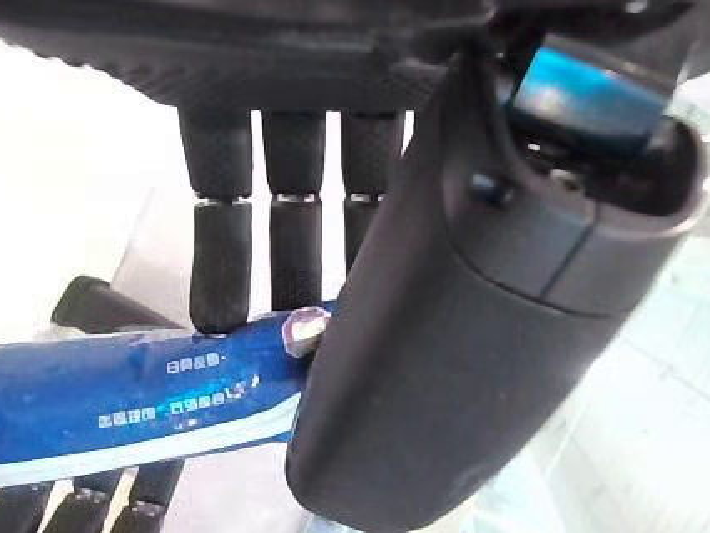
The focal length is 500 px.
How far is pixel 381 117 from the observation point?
126mm

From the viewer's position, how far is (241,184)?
0.408ft

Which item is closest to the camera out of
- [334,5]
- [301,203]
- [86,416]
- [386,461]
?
[334,5]

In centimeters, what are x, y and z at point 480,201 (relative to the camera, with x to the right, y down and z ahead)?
(1.1, -0.6, 4.6)

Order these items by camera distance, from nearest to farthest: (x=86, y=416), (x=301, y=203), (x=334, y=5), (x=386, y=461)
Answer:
(x=334, y=5) → (x=386, y=461) → (x=86, y=416) → (x=301, y=203)

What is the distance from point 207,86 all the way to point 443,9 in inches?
1.35

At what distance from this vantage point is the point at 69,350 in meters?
0.101

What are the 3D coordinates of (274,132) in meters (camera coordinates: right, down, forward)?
(-0.022, -0.037, 0.137)

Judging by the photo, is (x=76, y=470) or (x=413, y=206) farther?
(x=76, y=470)

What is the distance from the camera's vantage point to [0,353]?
0.325ft

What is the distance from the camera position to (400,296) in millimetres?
54

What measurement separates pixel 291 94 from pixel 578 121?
0.038 meters

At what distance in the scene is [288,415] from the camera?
99 mm

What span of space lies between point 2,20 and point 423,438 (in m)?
0.066

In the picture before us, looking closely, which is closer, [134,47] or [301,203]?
[134,47]

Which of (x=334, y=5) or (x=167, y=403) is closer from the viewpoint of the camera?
(x=334, y=5)

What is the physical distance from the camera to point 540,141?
0.050m

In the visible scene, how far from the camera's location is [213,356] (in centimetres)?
10.0

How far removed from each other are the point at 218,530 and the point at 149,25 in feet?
1.865

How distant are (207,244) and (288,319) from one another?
0.099ft

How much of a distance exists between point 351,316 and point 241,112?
73 millimetres

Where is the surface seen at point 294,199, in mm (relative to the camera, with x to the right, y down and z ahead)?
(-18, -20, 145)

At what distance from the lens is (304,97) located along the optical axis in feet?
0.230
